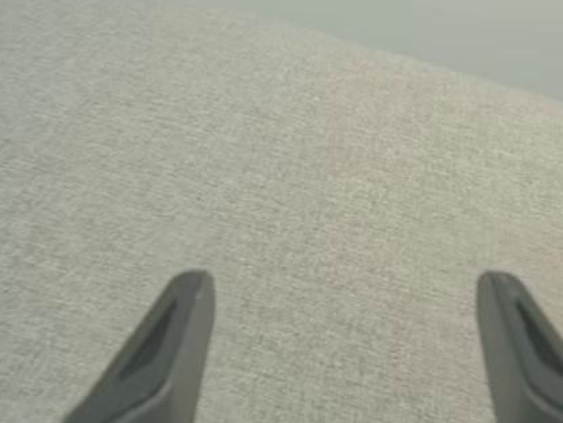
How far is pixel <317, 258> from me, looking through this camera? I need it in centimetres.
Roughly 22.8 cm
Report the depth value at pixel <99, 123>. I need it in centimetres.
Roughly 27.2 cm
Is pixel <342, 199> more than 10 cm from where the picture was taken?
Yes
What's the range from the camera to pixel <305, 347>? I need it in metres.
Roughly 0.197 m
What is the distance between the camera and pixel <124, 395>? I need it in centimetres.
Roughly 8.3 cm
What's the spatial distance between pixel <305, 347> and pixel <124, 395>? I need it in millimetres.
Roughly 119 mm
